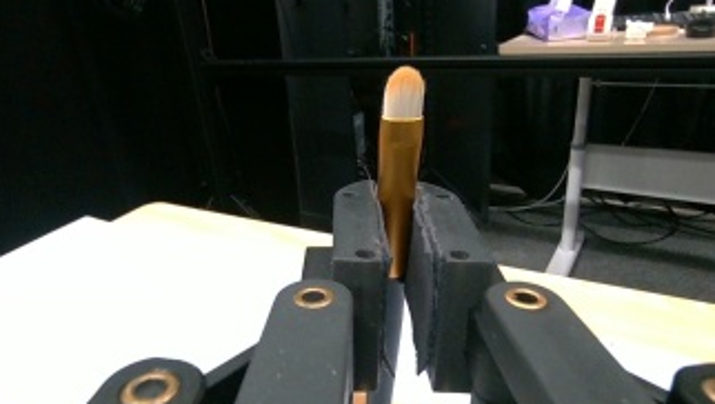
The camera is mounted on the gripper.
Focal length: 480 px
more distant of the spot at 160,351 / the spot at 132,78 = the spot at 132,78
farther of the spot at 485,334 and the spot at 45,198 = the spot at 45,198
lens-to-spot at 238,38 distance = 141.6 cm
